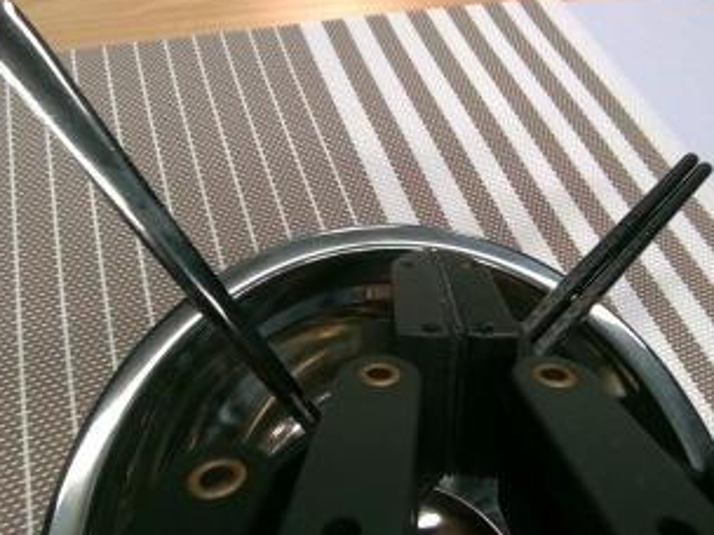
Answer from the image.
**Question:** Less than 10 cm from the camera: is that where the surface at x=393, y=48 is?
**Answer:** no

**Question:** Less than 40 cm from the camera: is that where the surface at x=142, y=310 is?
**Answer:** yes

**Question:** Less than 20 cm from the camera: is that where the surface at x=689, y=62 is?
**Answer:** no

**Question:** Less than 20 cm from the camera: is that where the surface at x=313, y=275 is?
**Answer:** yes

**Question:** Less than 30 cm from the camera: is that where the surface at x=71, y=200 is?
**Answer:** yes

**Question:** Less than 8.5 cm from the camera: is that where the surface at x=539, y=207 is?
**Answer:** no

